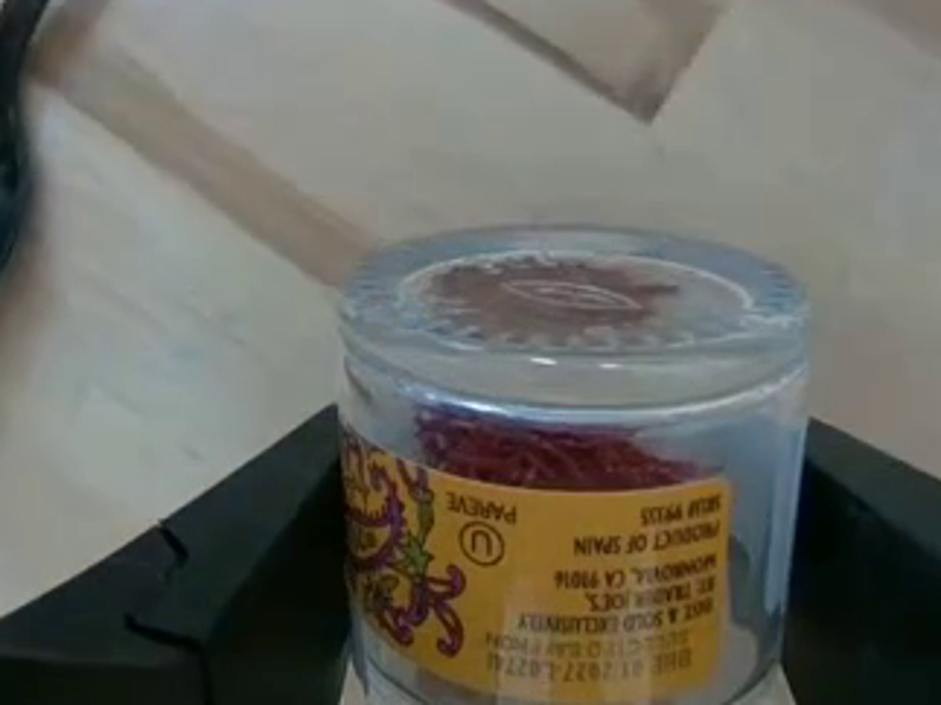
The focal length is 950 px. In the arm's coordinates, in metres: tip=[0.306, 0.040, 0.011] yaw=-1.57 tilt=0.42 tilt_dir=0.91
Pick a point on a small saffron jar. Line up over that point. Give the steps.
Small saffron jar: pixel (569, 499)
Where the gripper would land: (570, 453)
Offset right in the image ≈ 0.009 m
Offset up in the image ≈ 0.008 m (measured parallel to the ground, though from here the point appears below the landing spot)
Image right, in the arm's axes = (cos(yaw), sin(yaw)) = (cos(-1.57), sin(-1.57)) = (0.001, -1.000)
Image up, in the arm's axes = (-sin(yaw), cos(yaw)) = (1.000, 0.001)
Move = offset right · image right + offset up · image up = 0.009 · (0.001, -1.000) + 0.008 · (1.000, 0.001) = (0.008, -0.009) m
Target = tip + move = (0.306, 0.040) + (0.008, -0.009) = (0.314, 0.031) m
Length of the move = √(0.008² + (-0.009)²) = 0.012 m
Lined up to begin with (within 0.02 m)? 0.012 < 0.02, so yes
